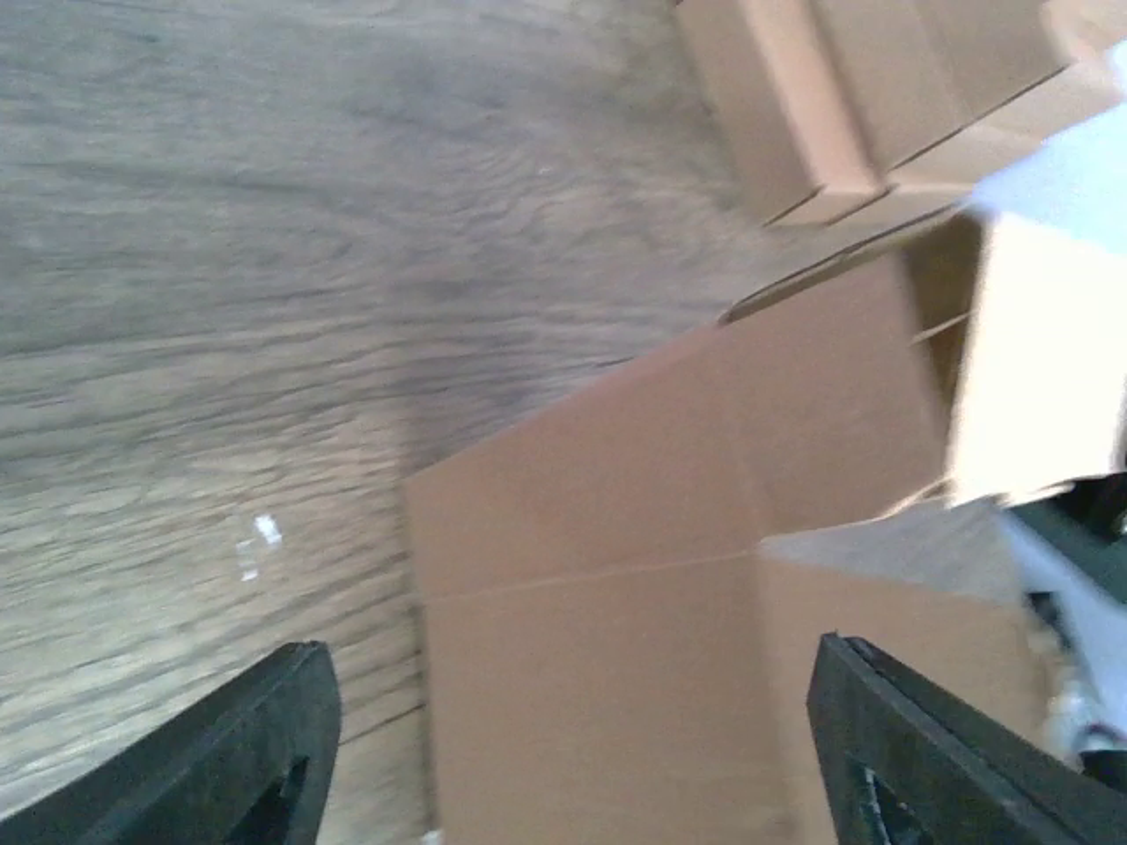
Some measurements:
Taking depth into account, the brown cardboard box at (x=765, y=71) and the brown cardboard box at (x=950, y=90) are 13.1 cm apart.
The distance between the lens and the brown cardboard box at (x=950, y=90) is 48.0 cm.
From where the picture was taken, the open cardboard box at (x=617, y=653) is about 17.7 cm away.
